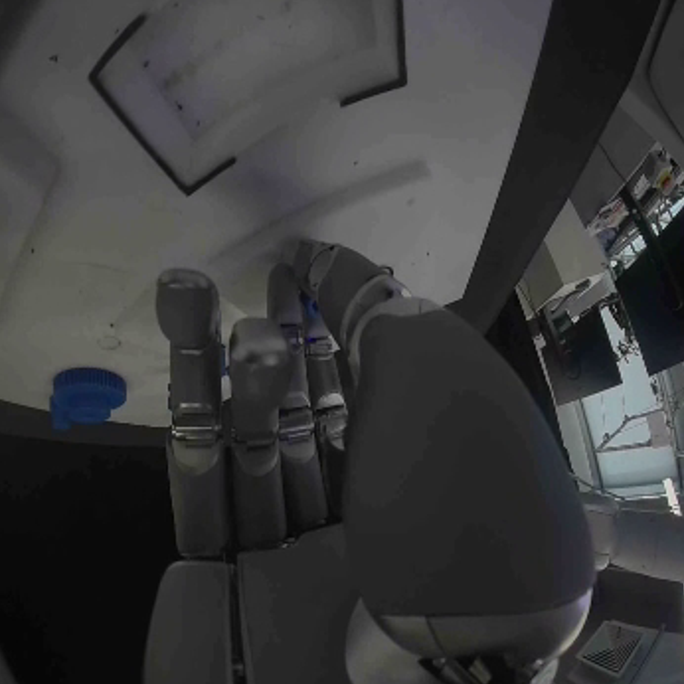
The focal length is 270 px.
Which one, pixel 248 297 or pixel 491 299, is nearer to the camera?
pixel 248 297

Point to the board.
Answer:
[204,188]

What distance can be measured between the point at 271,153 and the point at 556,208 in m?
0.210

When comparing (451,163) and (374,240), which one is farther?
(374,240)

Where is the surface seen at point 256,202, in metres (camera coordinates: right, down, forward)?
(-0.036, -0.046, 0.102)

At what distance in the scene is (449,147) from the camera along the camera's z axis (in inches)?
3.94

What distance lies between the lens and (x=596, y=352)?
0.981 meters

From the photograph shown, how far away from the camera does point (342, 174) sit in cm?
10.2

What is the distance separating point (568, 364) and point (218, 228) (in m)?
1.726

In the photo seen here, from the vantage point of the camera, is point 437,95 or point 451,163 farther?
point 451,163

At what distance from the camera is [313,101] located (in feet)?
0.197

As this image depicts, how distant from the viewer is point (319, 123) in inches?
3.21

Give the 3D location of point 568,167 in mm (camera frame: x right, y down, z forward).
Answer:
(145, -97, 122)

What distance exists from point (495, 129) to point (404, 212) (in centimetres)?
5.5

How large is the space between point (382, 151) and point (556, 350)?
1676 millimetres

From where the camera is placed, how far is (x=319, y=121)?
0.266 feet

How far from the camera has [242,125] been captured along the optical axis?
0.195 feet

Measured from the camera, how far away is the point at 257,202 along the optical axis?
0.102m
